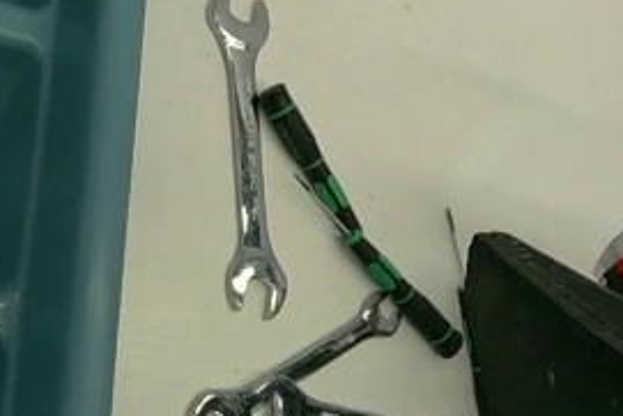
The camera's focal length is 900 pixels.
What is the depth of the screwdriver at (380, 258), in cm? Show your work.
Real size: about 19.0 cm
Edges: (262, 91), (450, 357)
Apparent size = sqrt((450 - 262)^2 + (357 - 91)^2) = 326 px
Distance from the camera = focal length * real size / apparent size = 900 * 19.0 / 326 = 52.5 cm
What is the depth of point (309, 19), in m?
0.535
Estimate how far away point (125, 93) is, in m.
0.349
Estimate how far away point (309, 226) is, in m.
0.497
